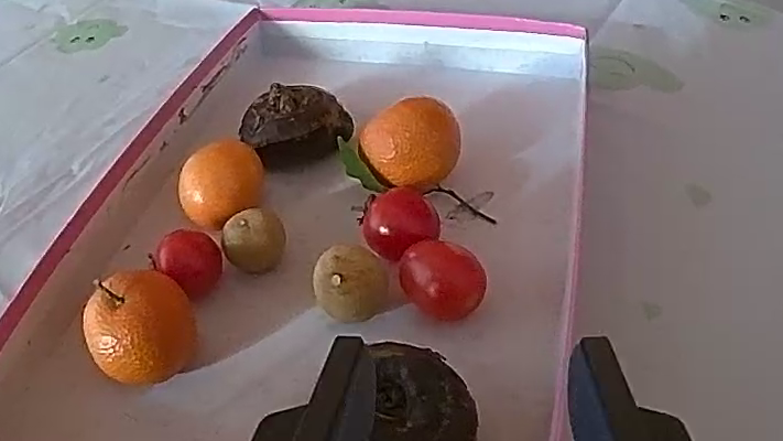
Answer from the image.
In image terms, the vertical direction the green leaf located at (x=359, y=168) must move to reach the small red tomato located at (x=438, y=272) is down.
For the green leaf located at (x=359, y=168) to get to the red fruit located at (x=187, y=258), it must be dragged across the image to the left.
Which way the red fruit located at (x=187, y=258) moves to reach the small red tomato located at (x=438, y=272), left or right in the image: right.
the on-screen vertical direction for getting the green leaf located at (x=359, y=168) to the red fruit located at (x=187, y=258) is down
